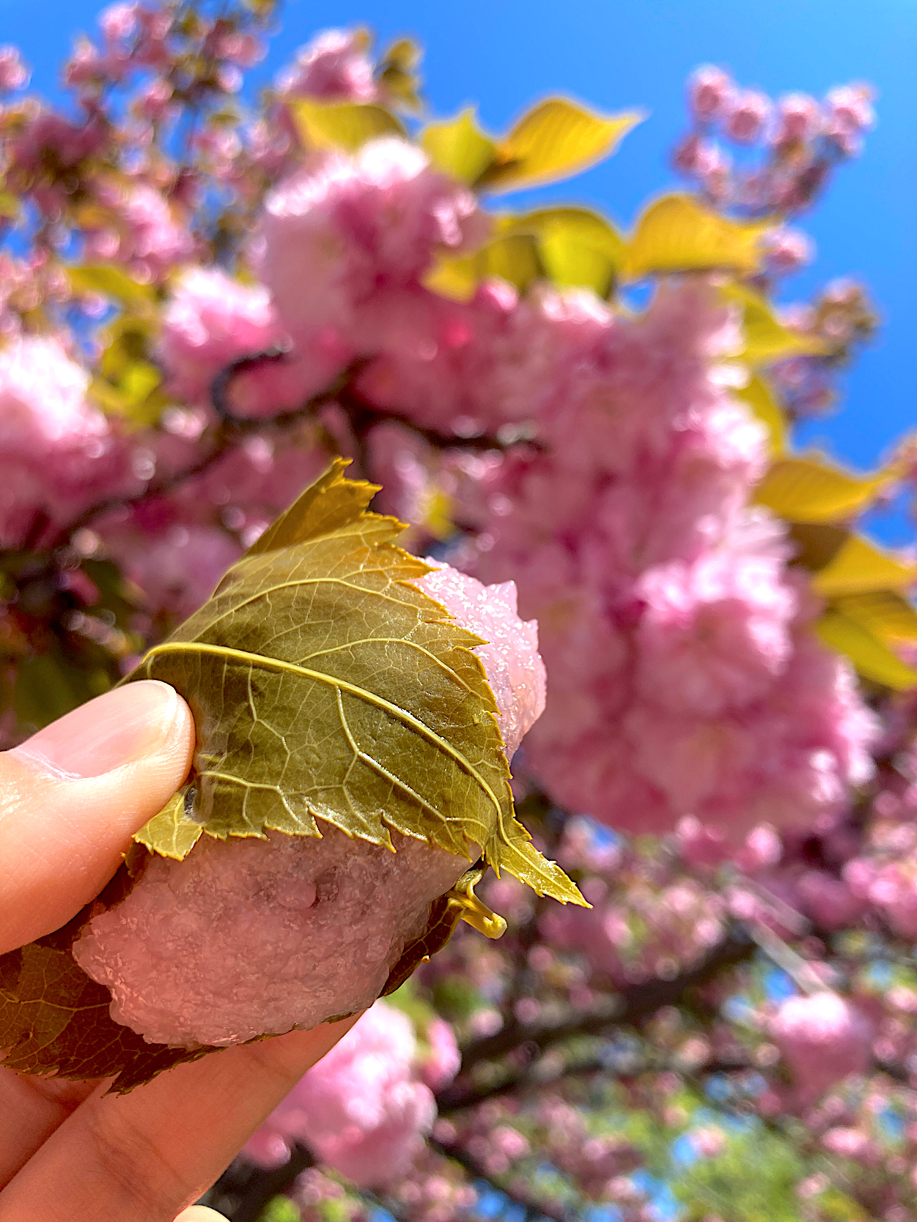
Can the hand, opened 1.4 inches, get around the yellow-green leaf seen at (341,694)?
No
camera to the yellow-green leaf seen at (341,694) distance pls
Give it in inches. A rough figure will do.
Roughly 4 inches
